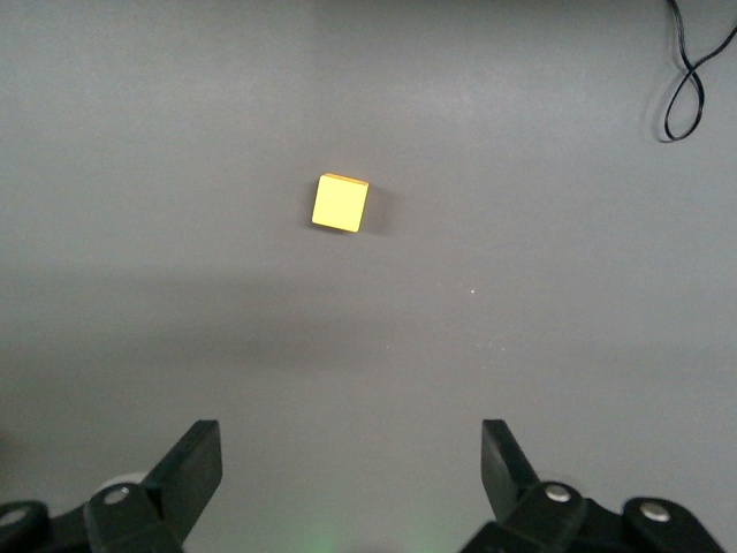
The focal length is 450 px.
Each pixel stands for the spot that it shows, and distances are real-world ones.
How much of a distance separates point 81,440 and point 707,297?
32.92 inches

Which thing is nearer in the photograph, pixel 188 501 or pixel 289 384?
pixel 188 501

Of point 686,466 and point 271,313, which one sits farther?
point 686,466

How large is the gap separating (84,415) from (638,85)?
2.587 feet

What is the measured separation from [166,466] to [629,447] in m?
0.656

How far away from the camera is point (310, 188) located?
509 millimetres

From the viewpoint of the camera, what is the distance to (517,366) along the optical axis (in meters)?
0.570

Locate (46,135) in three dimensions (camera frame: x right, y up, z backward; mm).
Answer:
(-365, 160, -495)

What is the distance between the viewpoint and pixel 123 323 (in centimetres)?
55.6

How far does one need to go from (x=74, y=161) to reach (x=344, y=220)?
0.320 m

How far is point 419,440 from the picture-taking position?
0.600 m

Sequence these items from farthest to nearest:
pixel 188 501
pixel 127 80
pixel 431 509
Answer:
pixel 431 509 → pixel 127 80 → pixel 188 501

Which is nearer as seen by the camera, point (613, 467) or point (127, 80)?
point (127, 80)

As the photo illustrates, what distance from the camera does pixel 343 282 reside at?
21.27 inches

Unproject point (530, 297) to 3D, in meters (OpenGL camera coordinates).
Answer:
(0.194, -0.024, -0.545)

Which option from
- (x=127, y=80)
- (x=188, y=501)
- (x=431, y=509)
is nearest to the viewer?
(x=188, y=501)

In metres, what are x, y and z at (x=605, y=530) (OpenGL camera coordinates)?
(0.052, -0.056, -0.098)

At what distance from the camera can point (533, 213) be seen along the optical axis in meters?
0.517

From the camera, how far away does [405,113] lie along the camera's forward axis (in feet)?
1.599

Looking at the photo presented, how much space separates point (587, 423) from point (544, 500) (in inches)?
22.42

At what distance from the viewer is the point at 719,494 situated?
0.623 m

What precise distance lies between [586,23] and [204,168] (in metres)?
0.441

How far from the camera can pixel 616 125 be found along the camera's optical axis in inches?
19.28
